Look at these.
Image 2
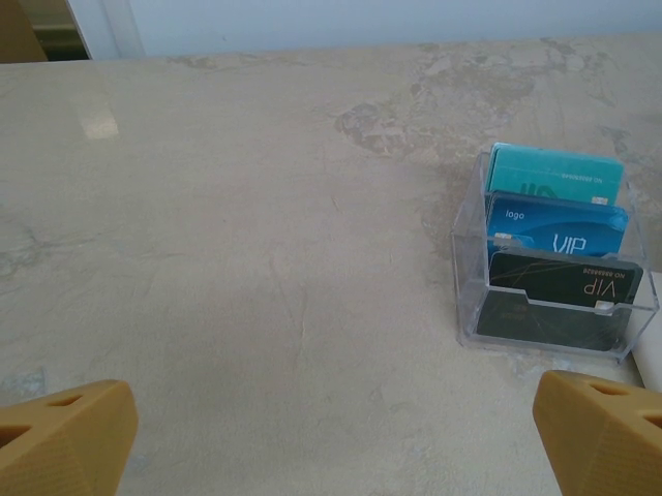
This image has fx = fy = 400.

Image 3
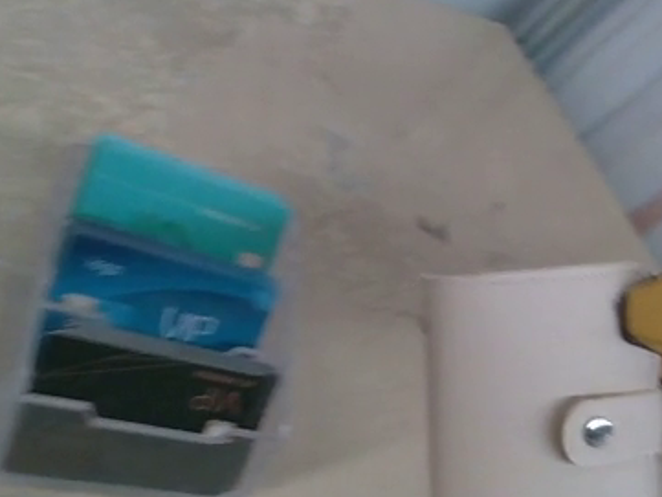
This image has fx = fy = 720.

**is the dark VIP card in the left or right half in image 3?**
left

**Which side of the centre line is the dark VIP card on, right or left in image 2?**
right

